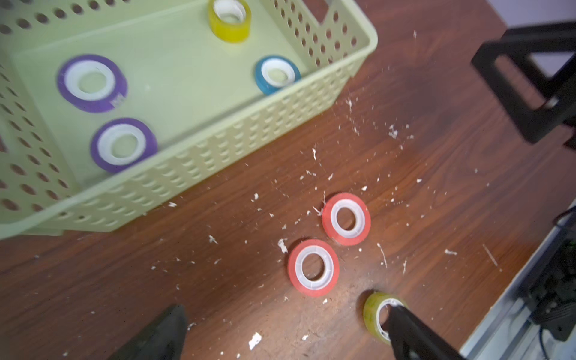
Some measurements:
Q1. Which direction, left or right, aligns the end effector with the purple tape roll at 99,101? Tell me briefly.
A1. It's left for the purple tape roll at 99,101.

Q2. how far left-right is the yellow roll at 232,33 relative to the hand
[cm] Tell me briefly.
A2. Estimate: 6.7 cm to the left.

Q3. How much more forward travel do the fingers need to be level with the yellow roll at 232,33? [cm] Tell me briefly.
A3. Something like 23.9 cm.

Q4. To line the tool tip up with the purple tape roll at 99,101, do you move up or down in the image? Tell me briefly.
A4. Up.

Q5. Which direction along each gripper axis, and how far, to get the fingertips on the blue roll at 271,63? [cm] Tell me briefly.
A5. Approximately 2.1 cm to the left, 10.8 cm up and 22.7 cm forward.

Q6. How much does the wrist need to advance for the fingertips to be even with the purple tape roll at 99,101? [cm] Tell me briefly.
A6. Something like 15.1 cm.

